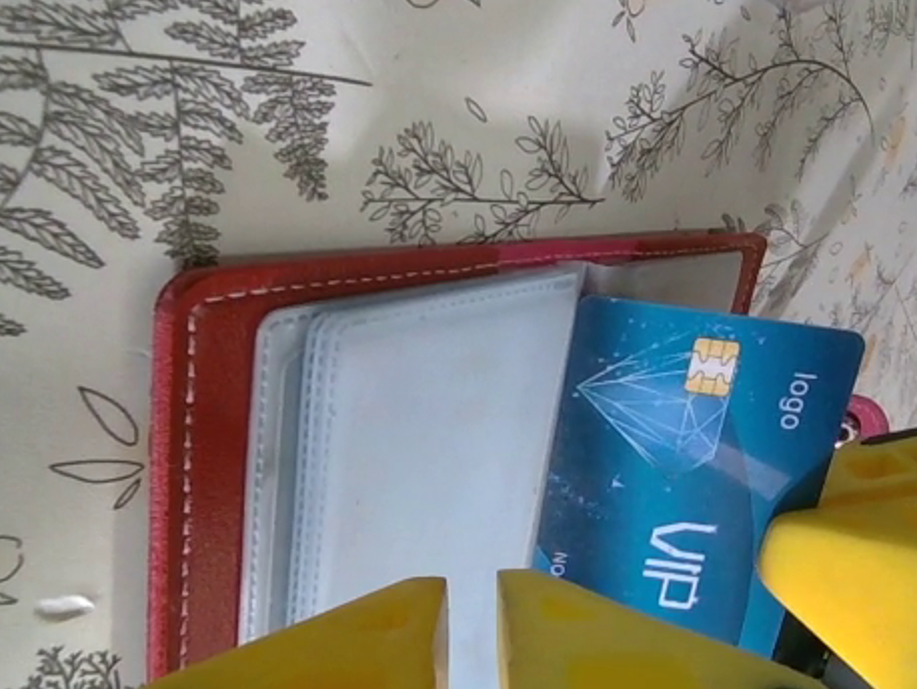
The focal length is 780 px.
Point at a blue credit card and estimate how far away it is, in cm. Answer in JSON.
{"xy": [699, 415], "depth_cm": 14.5}
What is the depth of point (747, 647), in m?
0.156
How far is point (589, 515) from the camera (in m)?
0.153
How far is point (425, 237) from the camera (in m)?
0.119
